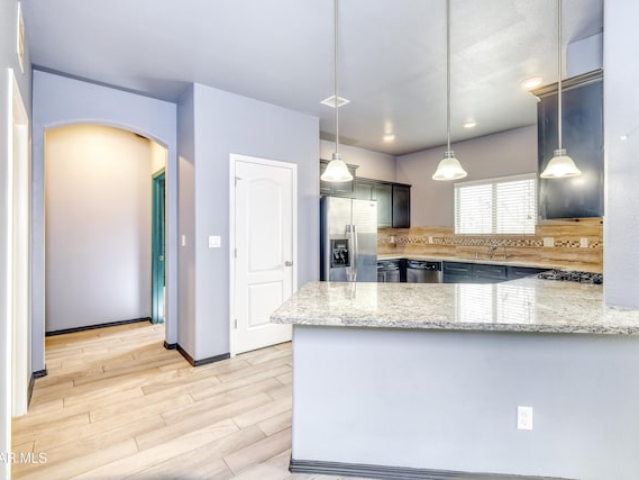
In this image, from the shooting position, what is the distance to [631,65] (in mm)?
1666

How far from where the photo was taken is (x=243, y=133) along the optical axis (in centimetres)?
366

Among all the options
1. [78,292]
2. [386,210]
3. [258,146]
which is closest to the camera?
[258,146]

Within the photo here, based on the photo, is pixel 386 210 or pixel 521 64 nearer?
pixel 521 64

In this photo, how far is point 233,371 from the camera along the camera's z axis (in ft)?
10.6

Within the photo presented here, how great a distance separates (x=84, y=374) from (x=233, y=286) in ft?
4.90

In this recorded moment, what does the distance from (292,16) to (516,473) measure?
295 cm

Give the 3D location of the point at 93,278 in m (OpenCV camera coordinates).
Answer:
(-2.97, 0.50, 4.62)

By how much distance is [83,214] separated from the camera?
456 cm

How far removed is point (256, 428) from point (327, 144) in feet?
13.7

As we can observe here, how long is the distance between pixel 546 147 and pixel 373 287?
5.41 ft

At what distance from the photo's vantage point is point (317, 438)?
179 cm

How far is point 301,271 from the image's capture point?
4139 millimetres

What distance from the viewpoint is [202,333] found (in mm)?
3397

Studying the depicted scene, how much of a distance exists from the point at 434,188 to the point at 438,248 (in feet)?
3.34

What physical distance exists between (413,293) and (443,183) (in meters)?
3.99

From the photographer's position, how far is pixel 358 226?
4.59m

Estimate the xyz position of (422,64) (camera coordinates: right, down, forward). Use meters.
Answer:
(0.89, -1.51, 2.94)

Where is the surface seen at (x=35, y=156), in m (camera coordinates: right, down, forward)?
(-2.46, -0.72, 3.05)

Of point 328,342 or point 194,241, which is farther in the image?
point 194,241

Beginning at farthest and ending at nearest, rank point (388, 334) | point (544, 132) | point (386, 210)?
point (386, 210) → point (544, 132) → point (388, 334)

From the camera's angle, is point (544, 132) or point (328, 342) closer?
point (328, 342)

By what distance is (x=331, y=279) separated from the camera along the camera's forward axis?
4314 mm
